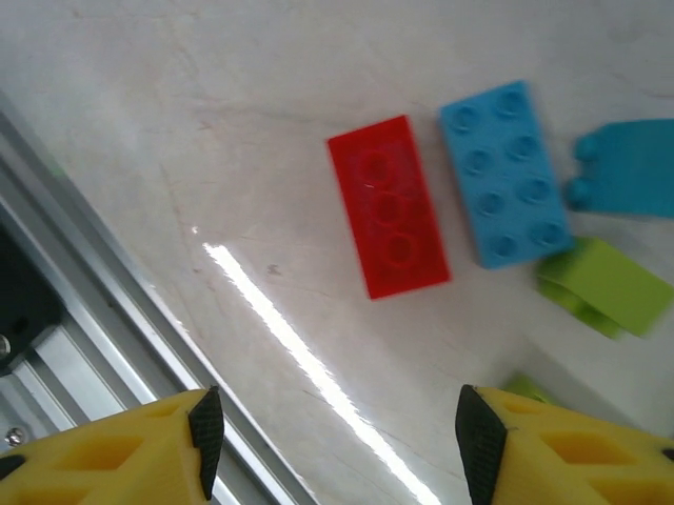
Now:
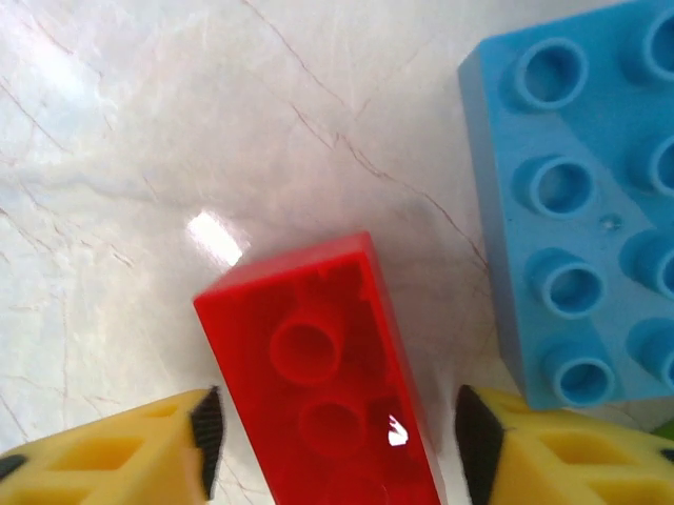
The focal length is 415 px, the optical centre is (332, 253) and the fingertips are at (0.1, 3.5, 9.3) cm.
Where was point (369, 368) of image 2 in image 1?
[404, 175]
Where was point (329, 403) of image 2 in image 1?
[386, 194]
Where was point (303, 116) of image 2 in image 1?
[372, 73]
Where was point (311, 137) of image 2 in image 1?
[376, 84]
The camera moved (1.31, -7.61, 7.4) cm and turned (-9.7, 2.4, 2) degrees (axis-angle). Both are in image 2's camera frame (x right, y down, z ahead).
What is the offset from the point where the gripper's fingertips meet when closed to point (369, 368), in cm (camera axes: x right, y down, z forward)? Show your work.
In image 1: (404, 175)
Lens distortion: small
Corrected for the turn = (404, 175) rotated by (9.7, -2.4, -2) degrees = (385, 98)
Disparity in y = 98 - 368 = -270 px
Pixels from centre = 98 - 253 = -155 px
Depth = (focal length × move down - pixels from centre × move ahead) / disparity = (415 × (-7.61) - (-155) × 7.4) / (-270) = (-3158.15 - (-1147)) / (-270) = -2011.15 / (-270) = 7.4 cm
Right of the camera = (x - centre x) × depth / focal length = (369 - 332) × 7.4 / 415 = 0.7 cm
Down from the camera = (y - centre y) × depth / focal length = (368 - 253) × 7.4 / 415 = 2.1 cm
From the fingertips = (right, down, depth) - fingertips = (0.7, 2.1, 7.4) - (0.1, 3.5, 9.3) = (0.6, -1.4, -1.9) cm
Is that point where the fingertips would close? no
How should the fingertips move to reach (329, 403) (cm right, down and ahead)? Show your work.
In image 1: (386, 194)
Lens distortion: small
Corrected for the turn = (386, 194) rotated by (9.7, -2.4, -2) degrees = (367, 119)
Disparity in y = 119 - 403 = -284 px
Pixels from centre = 119 - 253 = -134 px
Depth = (focal length × move down - pixels from centre × move ahead) / disparity = (415 × (-7.61) - (-134) × 7.4) / (-284) = (-3158.15 - (-991.6)) / (-284) = -2166.55 / (-284) = 7.6 cm
Right of the camera = (x - centre x) × depth / focal length = (329 - 332) × 7.6 / 415 = -0.1 cm
Down from the camera = (y - centre y) × depth / focal length = (403 - 253) × 7.6 / 415 = 2.7 cm
From the fingertips = (right, down, depth) - fingertips = (-0.1, 2.7, 7.6) - (0.1, 3.5, 9.3) = (-0.2, -0.8, -1.7) cm
Is that point where the fingertips would close? maybe
